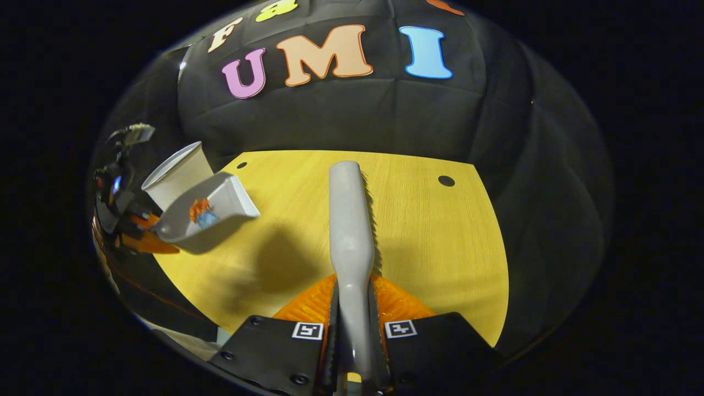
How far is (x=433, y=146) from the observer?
23.31 inches

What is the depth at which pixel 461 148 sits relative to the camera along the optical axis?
555 mm

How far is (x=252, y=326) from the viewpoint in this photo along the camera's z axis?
63 mm

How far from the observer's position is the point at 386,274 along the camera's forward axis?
0.28 meters
